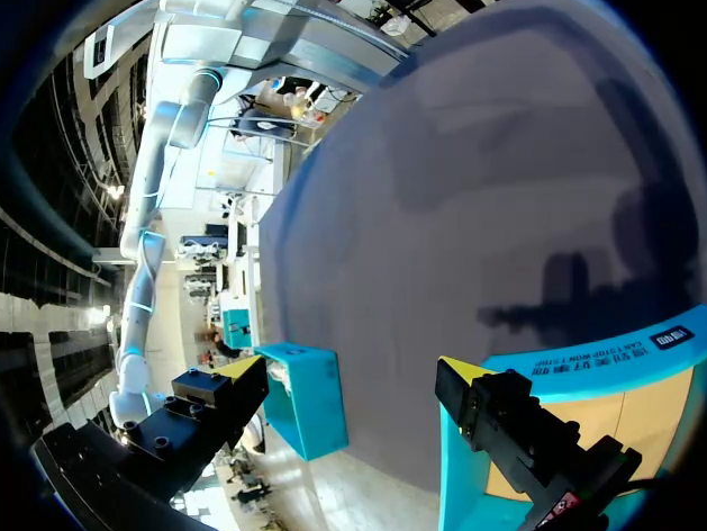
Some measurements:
Q: distance from the spot at pixel (195, 254) to the spot at pixel (293, 194)?
Options: 851.0cm | 4088.9cm | 388.3cm | 1865.4cm
A: 388.3cm
Q: Note to self: check how much farther the spot at pixel (293, 194) is from the camera than the spot at pixel (360, 122).
Options: 30.9cm | 22.0cm | 11.1cm | 15.6cm
A: 30.9cm
Q: Which is farther from the spot the photo was taken from, the spot at pixel (289, 219) or the spot at pixel (195, 254)?
Options: the spot at pixel (289, 219) | the spot at pixel (195, 254)
A: the spot at pixel (195, 254)
Q: Find the distance between the spot at pixel (350, 426) and the camera.
Options: 53.9cm | 25.5cm
A: 53.9cm
Q: Which sits further from the lens, the spot at pixel (329, 83) or the spot at pixel (497, 299)?
Options: the spot at pixel (497, 299) | the spot at pixel (329, 83)
A: the spot at pixel (329, 83)
Q: distance from the spot at pixel (497, 299) to the spot at pixel (289, 219)?
Options: 34.9cm | 76.6cm | 15.9cm
A: 76.6cm
Q: How much distance lies between the spot at pixel (329, 83) and the spot at pixel (360, 122), point to point?
Options: 199.8cm | 77.4cm | 124.3cm | 48.1cm
A: 48.1cm
